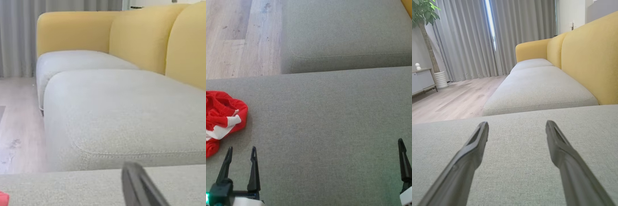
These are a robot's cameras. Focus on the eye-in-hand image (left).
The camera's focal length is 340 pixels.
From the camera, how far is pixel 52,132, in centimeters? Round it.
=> Approximately 100 cm
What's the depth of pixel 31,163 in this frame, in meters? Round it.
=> Approximately 1.42 m
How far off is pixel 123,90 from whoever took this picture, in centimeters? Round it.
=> Approximately 109 cm
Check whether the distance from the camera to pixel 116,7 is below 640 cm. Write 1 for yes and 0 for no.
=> 1
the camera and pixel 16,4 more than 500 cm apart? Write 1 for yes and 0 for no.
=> 0
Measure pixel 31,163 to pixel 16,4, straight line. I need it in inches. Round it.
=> Approximately 104 in
